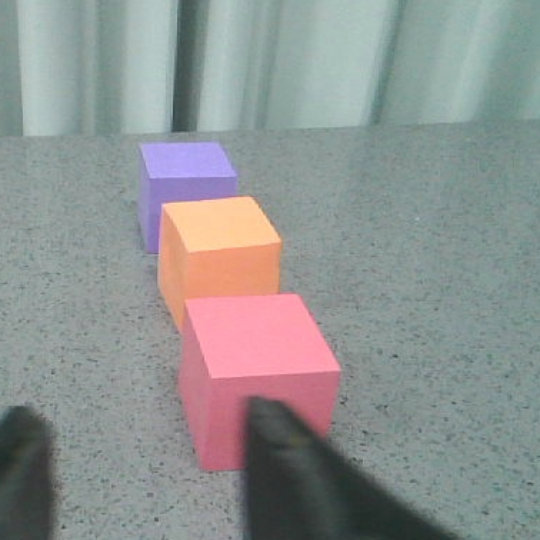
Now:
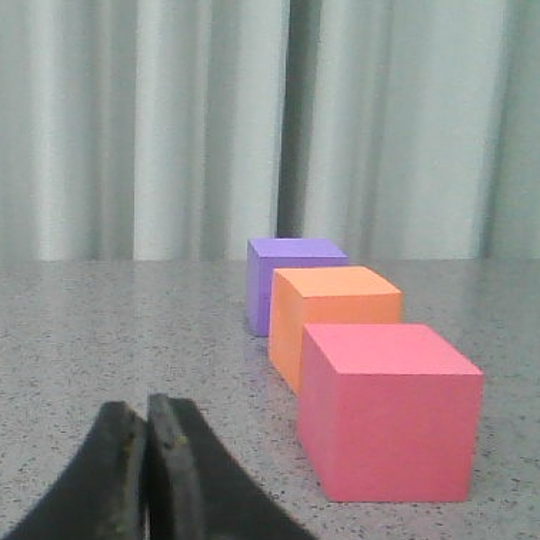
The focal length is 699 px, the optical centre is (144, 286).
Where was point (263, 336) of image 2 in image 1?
[153, 255]
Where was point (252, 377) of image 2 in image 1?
[140, 313]
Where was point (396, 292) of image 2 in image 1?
[277, 241]
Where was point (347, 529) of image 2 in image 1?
[215, 504]
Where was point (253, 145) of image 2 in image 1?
[148, 7]
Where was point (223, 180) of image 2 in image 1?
[116, 45]
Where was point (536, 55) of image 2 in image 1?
out of view
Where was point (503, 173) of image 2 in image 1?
[403, 31]
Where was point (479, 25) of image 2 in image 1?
out of view
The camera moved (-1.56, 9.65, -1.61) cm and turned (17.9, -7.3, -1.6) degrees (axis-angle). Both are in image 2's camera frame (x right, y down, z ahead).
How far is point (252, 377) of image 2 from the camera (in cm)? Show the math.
In image 1: (140, 313)
Lens distortion: small
Without the rotation = (140, 313) rotated by (-17.9, 7.3, 1.6) degrees = (229, 545)
Shift in y = 545 − 377 = 168 px
Pixels from centre = 545 − 286 = 259 px
Depth = (focal length × move down − pixels from centre × move ahead) ÷ shift = (699 × 9.65 − 259 × (-1.61)) ÷ 168 = (6745.35 − (-416.99)) ÷ 168 = 7162.34 ÷ 168 = 42.6 cm
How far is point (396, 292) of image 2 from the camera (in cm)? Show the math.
In image 1: (277, 241)
Lens distortion: small
Without the rotation = (277, 241) rotated by (-17.9, 7.3, 1.6) degrees = (377, 471)
Shift in y = 471 − 292 = 179 px
Pixels from centre = 471 − 286 = 185 px
Depth = (focal length × move down − pixels from centre × move ahead) ÷ shift = (699 × 9.65 − 185 × (-1.61)) ÷ 179 = (6745.35 − (-297.85)) ÷ 179 = 7043.2 ÷ 179 = 39.3 cm
